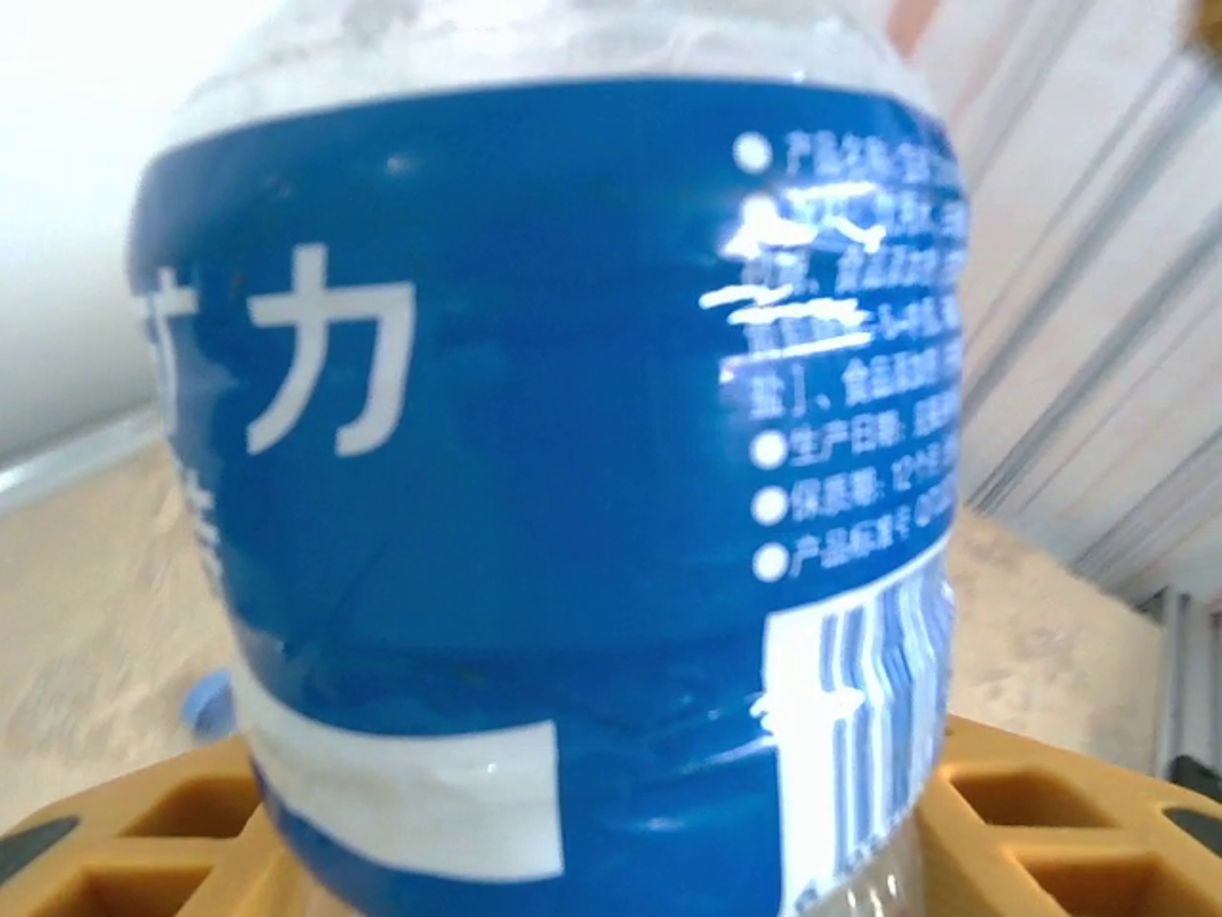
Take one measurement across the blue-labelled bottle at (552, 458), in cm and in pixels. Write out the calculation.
Physical size ≈ 6.5 cm
Endpoints: (178, 458), (955, 458)
Size in the image = 955 - 178 = 777 px
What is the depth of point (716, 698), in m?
0.05
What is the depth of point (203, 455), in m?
0.06
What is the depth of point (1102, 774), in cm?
6.7
